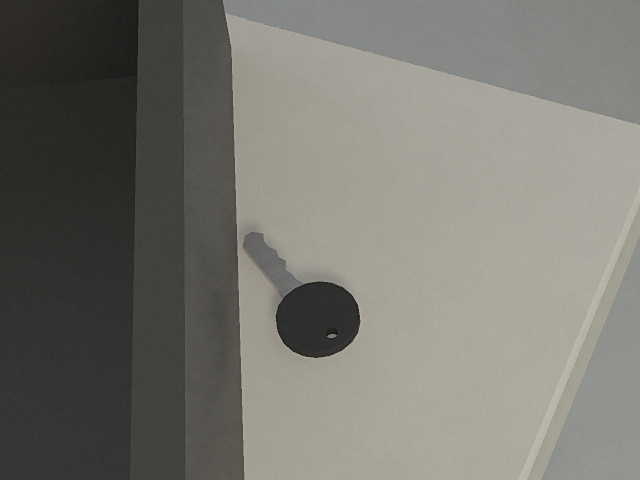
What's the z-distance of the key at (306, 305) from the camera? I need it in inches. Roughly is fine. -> 20
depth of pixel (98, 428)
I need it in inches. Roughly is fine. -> 20
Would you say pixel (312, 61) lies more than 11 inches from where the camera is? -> Yes
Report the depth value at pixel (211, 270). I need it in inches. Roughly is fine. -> 18
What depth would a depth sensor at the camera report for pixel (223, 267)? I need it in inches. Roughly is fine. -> 19
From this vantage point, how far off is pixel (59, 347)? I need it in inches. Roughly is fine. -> 20
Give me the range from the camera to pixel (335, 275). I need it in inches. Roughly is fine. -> 21
